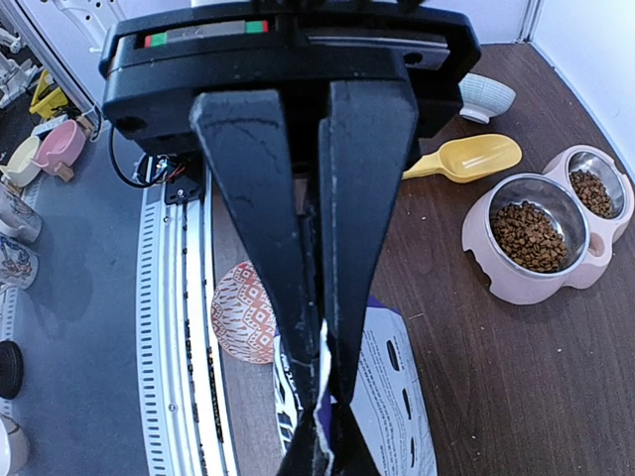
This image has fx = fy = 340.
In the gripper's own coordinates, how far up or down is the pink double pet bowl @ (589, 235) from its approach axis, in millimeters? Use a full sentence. The gripper's vertical error to the pink double pet bowl @ (589, 235), expressed in its own frame, is 47 mm down.
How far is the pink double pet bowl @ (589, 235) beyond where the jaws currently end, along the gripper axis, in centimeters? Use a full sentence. Projected onto the approach axis, the distance from the fingertips to the pink double pet bowl @ (589, 235) comes to 24.7 cm.
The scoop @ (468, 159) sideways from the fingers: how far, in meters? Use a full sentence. The left-right offset of the scoop @ (468, 159) with respect to the end effector is 0.194 m right.
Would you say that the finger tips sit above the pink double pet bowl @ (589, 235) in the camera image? No.
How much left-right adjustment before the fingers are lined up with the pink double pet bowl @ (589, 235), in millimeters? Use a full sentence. The left-right offset of the pink double pet bowl @ (589, 235) with respect to the end effector is 339 mm right.
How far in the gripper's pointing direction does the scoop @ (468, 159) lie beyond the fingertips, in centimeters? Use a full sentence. Along where the gripper points, the separation between its tips and the scoop @ (468, 159) is 36.2 cm.
